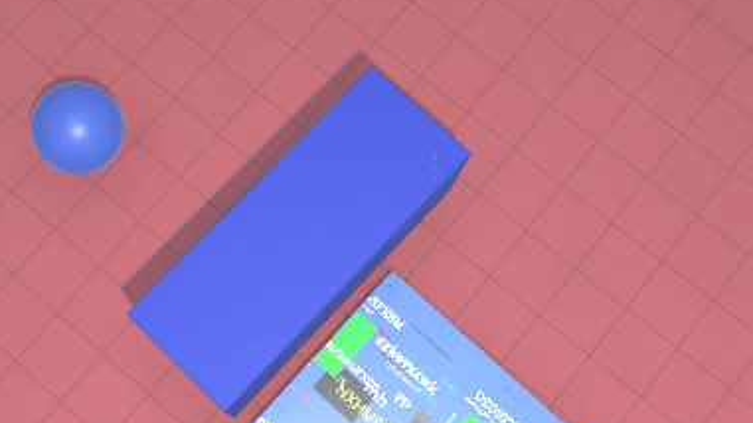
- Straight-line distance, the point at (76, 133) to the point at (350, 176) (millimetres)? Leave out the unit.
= 166
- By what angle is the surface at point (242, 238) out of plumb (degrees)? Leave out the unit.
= 90
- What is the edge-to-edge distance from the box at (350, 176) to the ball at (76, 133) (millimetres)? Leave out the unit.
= 88
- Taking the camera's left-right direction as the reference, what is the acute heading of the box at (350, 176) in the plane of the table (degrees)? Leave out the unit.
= 47
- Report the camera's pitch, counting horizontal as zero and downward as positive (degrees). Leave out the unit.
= 76
